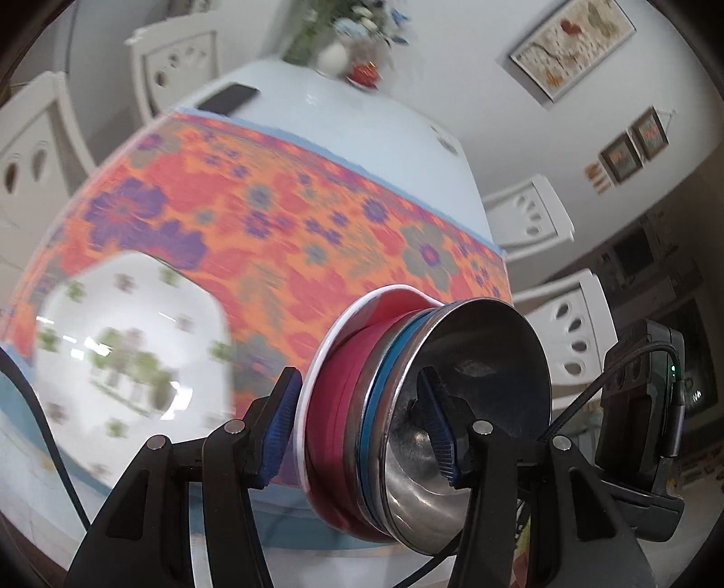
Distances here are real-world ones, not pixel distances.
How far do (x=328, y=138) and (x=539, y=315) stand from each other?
2.368 ft

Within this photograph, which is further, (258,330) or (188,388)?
(258,330)

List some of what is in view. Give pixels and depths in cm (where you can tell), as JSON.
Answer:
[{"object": "dark phone", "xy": [228, 97], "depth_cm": 40.6}, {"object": "orange floral cloth", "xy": [294, 203], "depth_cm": 35.9}, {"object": "flower vase", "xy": [335, 54]}, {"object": "small red dish", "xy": [364, 73], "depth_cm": 67.0}, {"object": "steel bowl", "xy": [489, 357], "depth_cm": 14.9}]

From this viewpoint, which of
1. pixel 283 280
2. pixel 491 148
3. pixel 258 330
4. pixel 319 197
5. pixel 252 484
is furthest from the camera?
pixel 491 148

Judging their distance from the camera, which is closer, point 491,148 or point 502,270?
point 502,270

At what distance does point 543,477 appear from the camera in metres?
0.061

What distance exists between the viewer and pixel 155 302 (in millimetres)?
196

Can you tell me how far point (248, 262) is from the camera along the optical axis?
289 millimetres

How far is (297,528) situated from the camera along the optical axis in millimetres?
194

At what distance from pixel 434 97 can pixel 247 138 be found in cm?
79.0

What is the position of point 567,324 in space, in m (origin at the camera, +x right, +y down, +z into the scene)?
(0.577, 0.063, 0.611)

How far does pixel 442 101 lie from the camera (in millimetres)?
800

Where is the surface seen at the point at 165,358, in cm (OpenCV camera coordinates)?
(-16.1, 4.7, 18.8)

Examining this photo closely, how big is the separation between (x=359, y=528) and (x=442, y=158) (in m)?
0.863

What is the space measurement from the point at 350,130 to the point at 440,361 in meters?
0.584

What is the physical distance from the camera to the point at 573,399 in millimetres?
507

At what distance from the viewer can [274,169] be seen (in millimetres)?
368

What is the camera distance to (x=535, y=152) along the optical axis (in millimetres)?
882
